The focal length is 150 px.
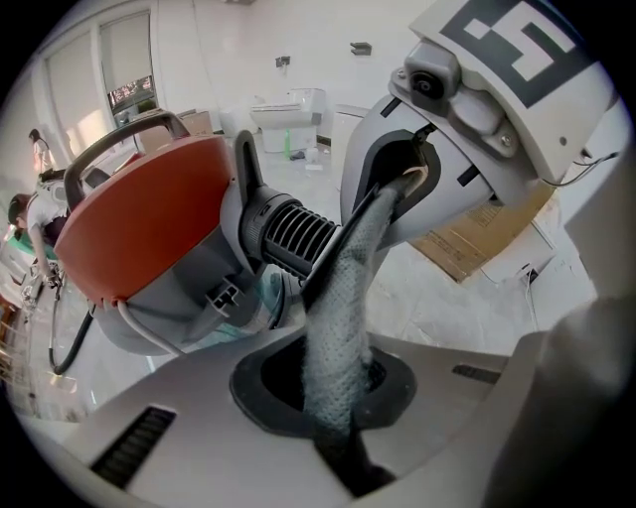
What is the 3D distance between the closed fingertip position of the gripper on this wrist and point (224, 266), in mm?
99

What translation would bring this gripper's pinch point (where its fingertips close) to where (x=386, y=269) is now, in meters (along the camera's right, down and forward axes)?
(0.269, 0.018, 0.444)

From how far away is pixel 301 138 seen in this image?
1.311 m

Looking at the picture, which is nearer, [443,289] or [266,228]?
[266,228]

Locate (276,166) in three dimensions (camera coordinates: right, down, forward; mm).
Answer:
(-307, -675, 1072)

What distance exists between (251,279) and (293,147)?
161.9 centimetres

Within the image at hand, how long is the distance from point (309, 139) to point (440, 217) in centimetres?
175.1

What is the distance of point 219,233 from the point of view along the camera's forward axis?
0.109 metres

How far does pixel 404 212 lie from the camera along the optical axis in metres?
0.083

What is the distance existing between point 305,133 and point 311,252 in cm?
170.3

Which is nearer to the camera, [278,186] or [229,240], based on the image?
[229,240]

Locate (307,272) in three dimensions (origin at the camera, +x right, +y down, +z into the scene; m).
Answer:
(-0.005, 0.014, 0.098)

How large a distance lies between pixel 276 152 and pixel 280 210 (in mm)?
1562

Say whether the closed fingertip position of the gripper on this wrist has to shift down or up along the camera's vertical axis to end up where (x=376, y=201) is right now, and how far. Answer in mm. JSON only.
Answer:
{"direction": "up", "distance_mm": 85}

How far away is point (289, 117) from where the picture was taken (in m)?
1.051

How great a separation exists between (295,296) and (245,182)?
1.084ft

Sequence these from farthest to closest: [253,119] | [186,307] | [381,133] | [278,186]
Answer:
[253,119]
[278,186]
[186,307]
[381,133]

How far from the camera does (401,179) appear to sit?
0.097 metres

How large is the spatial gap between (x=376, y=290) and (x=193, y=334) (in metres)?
0.517

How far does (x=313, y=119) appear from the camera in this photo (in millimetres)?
948

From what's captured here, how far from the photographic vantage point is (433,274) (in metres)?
0.552

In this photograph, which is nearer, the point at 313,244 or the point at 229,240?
the point at 313,244

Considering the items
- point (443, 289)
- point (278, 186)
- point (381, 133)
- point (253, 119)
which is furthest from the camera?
point (253, 119)

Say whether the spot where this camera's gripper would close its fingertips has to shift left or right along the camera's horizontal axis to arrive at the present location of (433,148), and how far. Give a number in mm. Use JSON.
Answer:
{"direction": "right", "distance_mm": 58}

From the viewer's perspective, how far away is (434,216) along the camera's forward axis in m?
0.071

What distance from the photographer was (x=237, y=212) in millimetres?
100

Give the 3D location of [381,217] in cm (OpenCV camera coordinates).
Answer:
(3.9, -2.0, 8.5)
